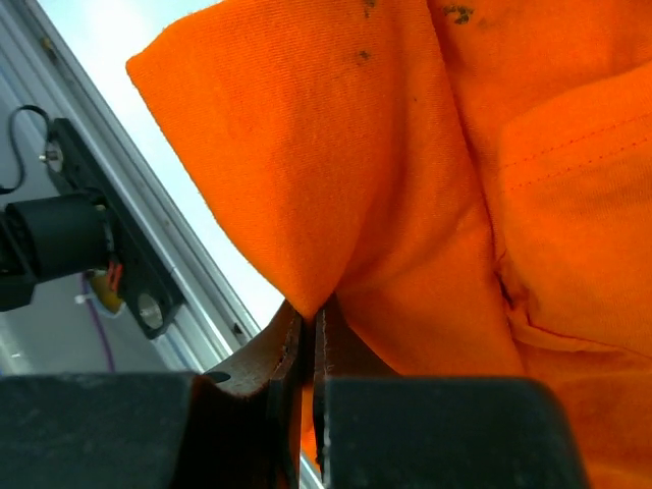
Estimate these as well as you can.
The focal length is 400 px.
Q1. Is pixel (606, 268) nearer to the camera than pixel (118, 146), or the other way round?
A: pixel (118, 146)
B: pixel (606, 268)
A1. B

Q2. Is pixel (255, 349) nearer to the camera than pixel (86, 297), or the other way round?
A: pixel (86, 297)
B: pixel (255, 349)
A2. B

Q3. Is pixel (456, 433) nearer to the camera than pixel (496, 126), or the other way round?
A: pixel (496, 126)
B: pixel (456, 433)
A3. B

Q4. Judging from the image, how far is pixel (496, 126) from pixel (255, 349)?
A: 9.8 cm
B: 6.7 cm
A4. A

